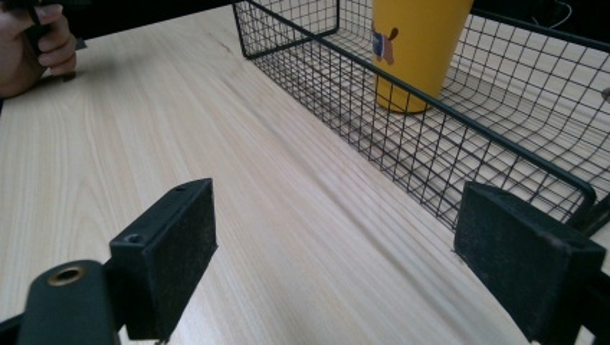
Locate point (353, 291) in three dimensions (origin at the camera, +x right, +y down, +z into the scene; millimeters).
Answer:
(28, 67, 176)

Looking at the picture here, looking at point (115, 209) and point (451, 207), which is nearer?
point (451, 207)

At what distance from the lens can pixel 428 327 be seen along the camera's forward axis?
160mm

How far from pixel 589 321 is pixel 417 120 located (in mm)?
237

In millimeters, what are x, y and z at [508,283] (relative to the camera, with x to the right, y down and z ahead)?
(49, 27, 75)

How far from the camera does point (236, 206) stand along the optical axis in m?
0.226

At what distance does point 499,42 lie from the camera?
38.2 centimetres

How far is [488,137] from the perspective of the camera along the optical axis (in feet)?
0.470

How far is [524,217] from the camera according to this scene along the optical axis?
0.070m

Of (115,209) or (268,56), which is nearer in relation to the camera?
(115,209)

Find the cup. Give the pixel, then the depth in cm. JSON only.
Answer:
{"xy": [420, 49], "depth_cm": 24.1}

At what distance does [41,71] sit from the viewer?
1.235 ft

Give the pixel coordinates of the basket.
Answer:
(433,121)

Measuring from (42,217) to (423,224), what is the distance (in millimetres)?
273

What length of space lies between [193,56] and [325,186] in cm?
29.5

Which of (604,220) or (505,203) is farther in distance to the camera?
(604,220)

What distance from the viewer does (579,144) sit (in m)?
0.247

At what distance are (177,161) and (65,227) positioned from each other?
91 mm

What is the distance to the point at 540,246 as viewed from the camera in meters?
0.066
